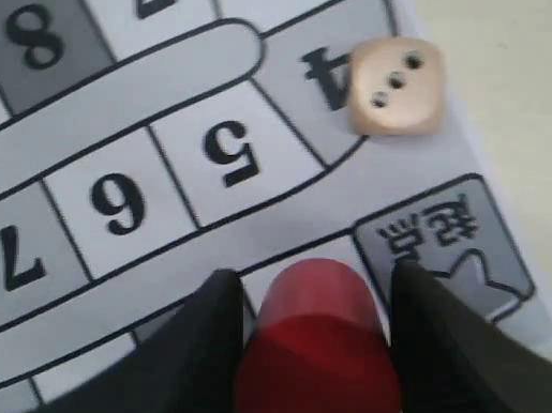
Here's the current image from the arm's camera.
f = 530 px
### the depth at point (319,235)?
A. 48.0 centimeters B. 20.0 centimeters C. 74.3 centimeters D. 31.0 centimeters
B

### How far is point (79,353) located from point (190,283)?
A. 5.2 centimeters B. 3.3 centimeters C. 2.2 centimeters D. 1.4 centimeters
A

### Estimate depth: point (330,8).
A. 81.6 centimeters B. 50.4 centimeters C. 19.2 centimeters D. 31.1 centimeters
C

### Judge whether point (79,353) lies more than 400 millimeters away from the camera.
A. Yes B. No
B

